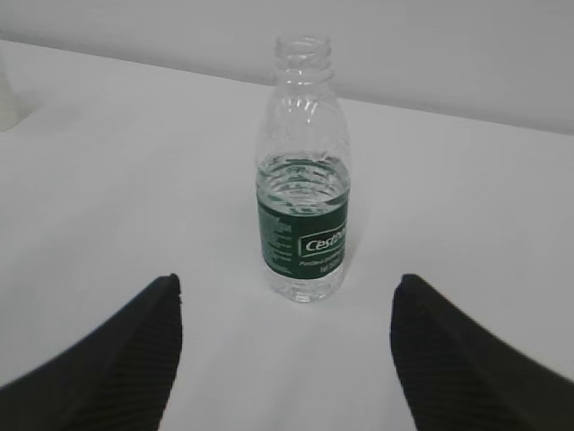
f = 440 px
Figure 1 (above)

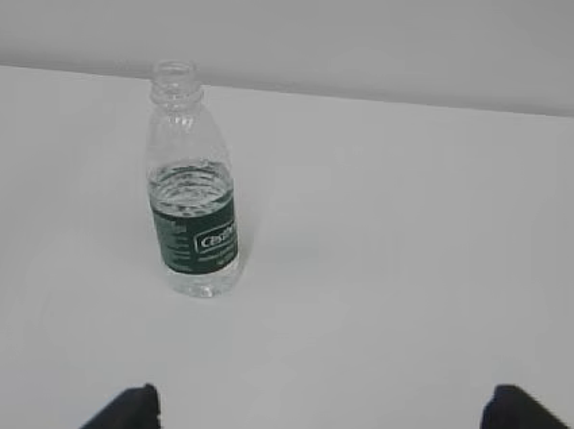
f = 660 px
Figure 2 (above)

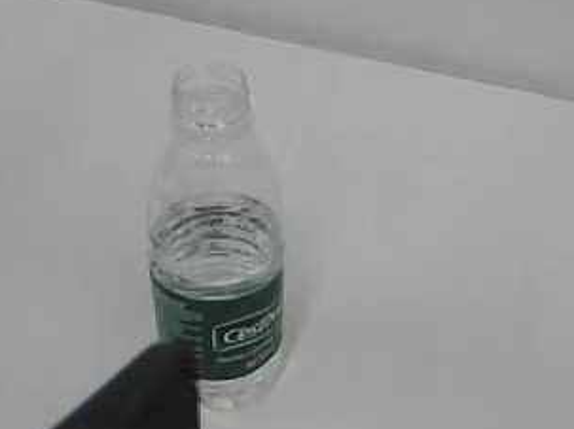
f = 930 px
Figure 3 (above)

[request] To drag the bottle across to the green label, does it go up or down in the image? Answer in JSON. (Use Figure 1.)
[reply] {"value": "down"}
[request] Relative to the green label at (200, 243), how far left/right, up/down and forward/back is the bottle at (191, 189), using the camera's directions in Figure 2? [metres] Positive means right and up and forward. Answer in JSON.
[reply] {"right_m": -0.002, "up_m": 0.036, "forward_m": -0.022}
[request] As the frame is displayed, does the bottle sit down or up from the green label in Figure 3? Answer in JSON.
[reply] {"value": "up"}
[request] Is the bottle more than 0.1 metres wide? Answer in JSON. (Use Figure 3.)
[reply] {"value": false}
